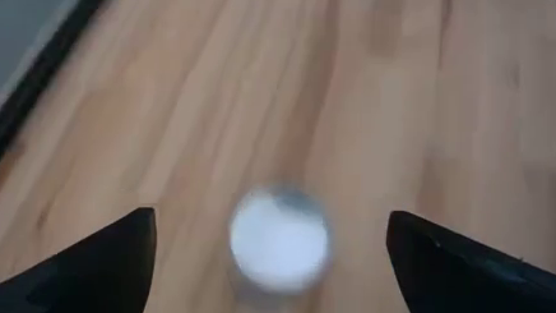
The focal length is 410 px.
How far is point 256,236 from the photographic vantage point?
0.881 feet

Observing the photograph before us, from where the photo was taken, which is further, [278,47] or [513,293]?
[278,47]

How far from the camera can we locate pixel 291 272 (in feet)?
0.85

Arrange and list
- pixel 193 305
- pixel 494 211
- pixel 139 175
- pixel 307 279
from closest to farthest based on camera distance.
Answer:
pixel 307 279 → pixel 193 305 → pixel 139 175 → pixel 494 211

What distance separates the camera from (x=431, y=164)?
422 mm

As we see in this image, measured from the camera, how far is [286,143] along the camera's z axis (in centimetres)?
41.2

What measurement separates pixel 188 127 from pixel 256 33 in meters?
0.15

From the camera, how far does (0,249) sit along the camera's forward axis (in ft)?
1.07

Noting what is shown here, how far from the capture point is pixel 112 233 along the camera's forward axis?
0.09 metres

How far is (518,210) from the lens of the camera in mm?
410

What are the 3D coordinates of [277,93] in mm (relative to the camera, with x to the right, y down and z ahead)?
(-2, -66, 439)

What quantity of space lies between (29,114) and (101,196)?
11.9cm

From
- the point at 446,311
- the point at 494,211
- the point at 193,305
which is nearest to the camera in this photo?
the point at 446,311

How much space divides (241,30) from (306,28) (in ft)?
0.25

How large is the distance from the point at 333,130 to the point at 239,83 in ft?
0.36

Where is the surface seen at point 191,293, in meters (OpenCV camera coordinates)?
(-0.071, 0.112, 0.334)

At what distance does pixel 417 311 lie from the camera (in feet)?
0.32

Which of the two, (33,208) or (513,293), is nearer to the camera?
(513,293)

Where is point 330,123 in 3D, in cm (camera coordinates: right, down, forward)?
(5.3, -3.4, 43.0)

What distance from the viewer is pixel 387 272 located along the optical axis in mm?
365

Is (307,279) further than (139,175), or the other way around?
(139,175)

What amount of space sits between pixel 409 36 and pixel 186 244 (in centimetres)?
35.2

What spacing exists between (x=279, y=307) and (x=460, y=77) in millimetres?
325
